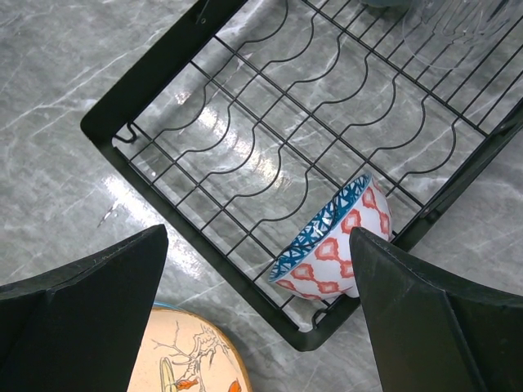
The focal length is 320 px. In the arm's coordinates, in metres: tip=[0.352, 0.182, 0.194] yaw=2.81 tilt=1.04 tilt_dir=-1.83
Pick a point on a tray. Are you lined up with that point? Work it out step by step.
Tray: pixel (262, 104)
Spot straight below the gripper: (286, 240)
Gap right in the image ≈ -0.024 m
Gap up in the image ≈ 0.146 m
Image right, in the arm's axes = (cos(yaw), sin(yaw)) = (cos(2.81), sin(2.81)) = (-0.946, 0.326)
Image up, in the arm's axes = (-sin(yaw), cos(yaw)) = (-0.326, -0.946)
Move = gap right · image right + gap up · image up = -0.024 · (-0.946, 0.326) + 0.146 · (-0.326, -0.946) = (-0.025, -0.146) m
Goal = tip + move = (0.352, 0.182) + (-0.025, -0.146) = (0.327, 0.036) m
Length of the move = √((-0.025)² + (-0.146)²) = 0.148 m
Lined up (within 0.02 m)? 0.148 ≥ 0.02, so no
